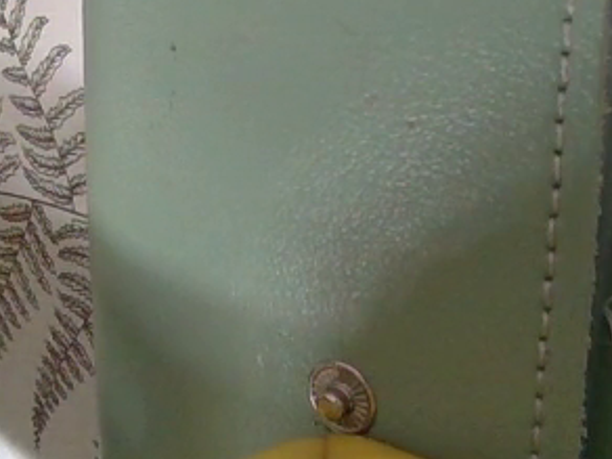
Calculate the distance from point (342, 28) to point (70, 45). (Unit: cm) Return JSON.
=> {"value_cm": 7.3}
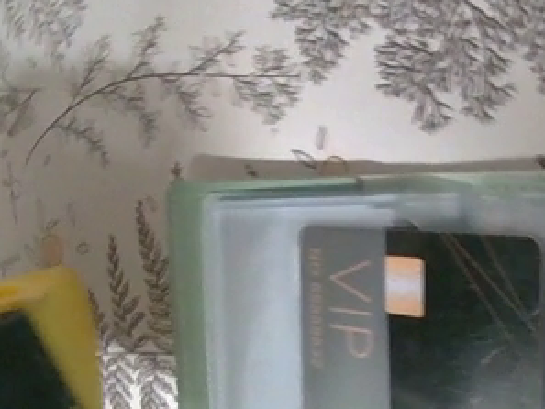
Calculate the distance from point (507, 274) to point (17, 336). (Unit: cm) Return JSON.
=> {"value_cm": 9.3}
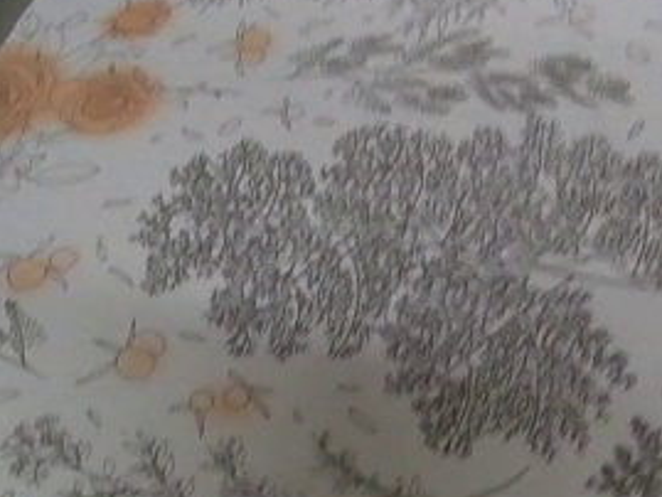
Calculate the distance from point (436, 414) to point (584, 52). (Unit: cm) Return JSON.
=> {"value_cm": 13.0}
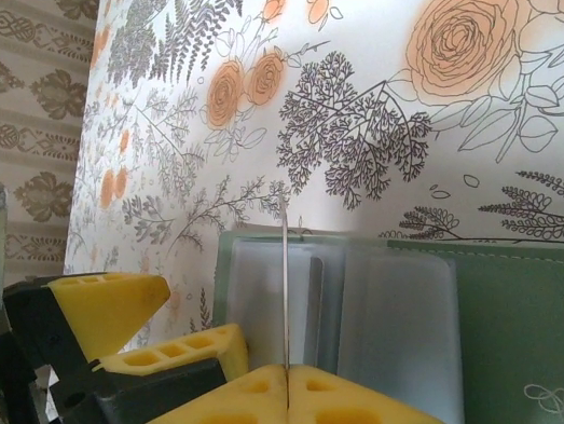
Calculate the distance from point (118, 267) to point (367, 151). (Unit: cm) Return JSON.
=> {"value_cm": 27.4}
